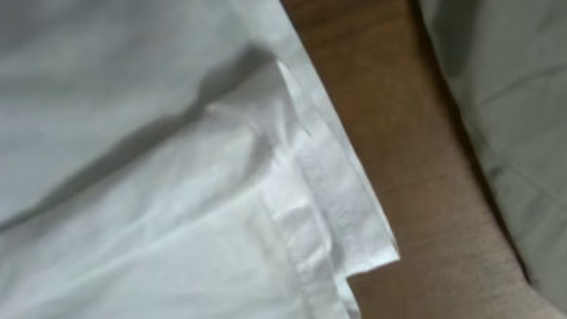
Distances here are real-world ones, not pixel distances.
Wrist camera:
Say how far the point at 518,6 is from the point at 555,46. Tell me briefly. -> Looks like 0.024 meters.
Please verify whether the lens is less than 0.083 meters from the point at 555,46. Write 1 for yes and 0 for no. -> 0
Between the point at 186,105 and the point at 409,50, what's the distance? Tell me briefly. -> Around 0.104 meters, point to point.
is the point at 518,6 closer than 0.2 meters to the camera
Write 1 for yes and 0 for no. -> 1
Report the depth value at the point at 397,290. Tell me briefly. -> About 0.223 meters from the camera.
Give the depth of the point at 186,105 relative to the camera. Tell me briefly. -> 0.215 meters or so.
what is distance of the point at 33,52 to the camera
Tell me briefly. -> Around 0.218 meters.
